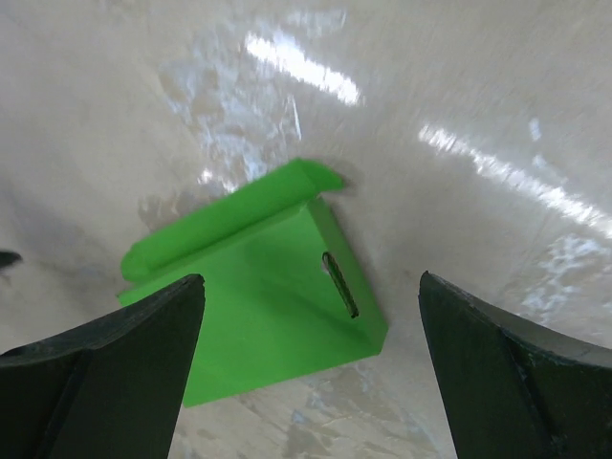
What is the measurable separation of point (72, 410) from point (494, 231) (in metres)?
0.175

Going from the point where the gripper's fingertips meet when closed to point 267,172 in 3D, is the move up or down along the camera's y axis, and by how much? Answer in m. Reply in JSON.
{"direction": "up", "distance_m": 0.053}

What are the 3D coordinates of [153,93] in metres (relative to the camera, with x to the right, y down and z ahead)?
(-0.097, -0.086, 0.227)

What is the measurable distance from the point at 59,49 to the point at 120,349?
9.82 inches

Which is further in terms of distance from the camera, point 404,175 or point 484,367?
point 404,175

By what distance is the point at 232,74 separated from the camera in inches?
8.23

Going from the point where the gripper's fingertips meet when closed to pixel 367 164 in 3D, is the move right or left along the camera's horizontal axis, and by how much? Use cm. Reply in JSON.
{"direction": "right", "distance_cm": 2.9}

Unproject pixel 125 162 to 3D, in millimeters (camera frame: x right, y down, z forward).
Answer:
(-121, -47, 240)

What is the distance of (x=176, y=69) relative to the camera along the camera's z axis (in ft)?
0.720

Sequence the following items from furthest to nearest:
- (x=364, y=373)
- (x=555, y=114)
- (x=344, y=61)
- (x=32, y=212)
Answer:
(x=32, y=212)
(x=364, y=373)
(x=344, y=61)
(x=555, y=114)

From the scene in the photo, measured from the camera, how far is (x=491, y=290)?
7.23 inches

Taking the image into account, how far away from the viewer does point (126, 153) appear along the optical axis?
9.42 inches

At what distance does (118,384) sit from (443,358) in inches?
3.68

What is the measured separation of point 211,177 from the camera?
222mm

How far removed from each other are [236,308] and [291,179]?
0.072m

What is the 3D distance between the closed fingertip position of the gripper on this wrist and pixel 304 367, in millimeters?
64

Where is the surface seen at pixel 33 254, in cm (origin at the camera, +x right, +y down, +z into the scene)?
(-20.9, 1.5, 27.8)

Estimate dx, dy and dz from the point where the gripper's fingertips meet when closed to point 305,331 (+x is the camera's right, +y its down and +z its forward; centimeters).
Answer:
(-0.3, 2.9, 3.4)

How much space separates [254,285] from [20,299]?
0.228 metres

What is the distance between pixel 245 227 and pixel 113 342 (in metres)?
0.134

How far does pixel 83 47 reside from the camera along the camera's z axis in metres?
0.238

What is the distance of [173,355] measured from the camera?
116 millimetres

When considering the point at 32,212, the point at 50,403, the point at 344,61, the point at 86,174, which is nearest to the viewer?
the point at 50,403

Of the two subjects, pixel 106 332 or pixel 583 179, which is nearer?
pixel 106 332

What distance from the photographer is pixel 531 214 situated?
174 mm

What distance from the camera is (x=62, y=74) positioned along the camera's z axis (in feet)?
0.807
